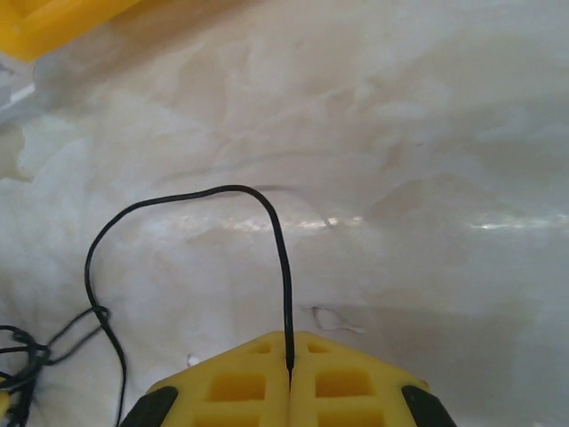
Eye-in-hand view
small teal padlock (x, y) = can't see any small teal padlock
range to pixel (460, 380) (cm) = 9.8
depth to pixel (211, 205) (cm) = 12.1
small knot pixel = (36, 356)
